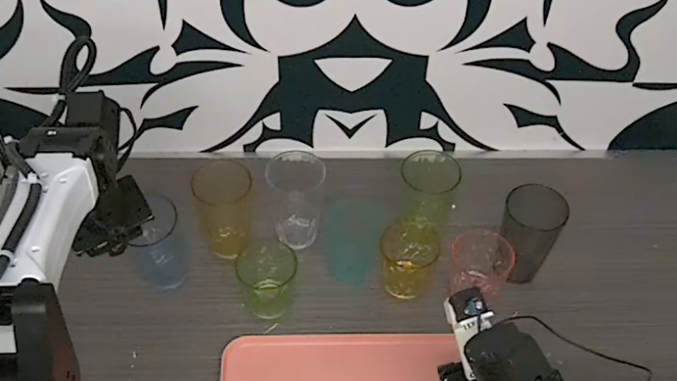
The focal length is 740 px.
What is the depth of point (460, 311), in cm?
79.5
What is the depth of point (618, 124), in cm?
124.2
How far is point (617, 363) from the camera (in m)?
0.75
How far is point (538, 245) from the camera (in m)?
1.01
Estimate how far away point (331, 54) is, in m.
1.13
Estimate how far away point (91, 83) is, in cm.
120.1
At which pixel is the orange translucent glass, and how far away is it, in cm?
(223, 185), 101.6 cm
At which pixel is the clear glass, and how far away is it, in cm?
(295, 177), 103.8 cm
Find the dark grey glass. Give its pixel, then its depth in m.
(534, 215), 0.993 m
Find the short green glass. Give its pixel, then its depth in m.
(266, 272), 1.067 m
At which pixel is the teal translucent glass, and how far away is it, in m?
(349, 225), 1.043 m
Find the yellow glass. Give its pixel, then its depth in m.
(411, 253), 1.078 m
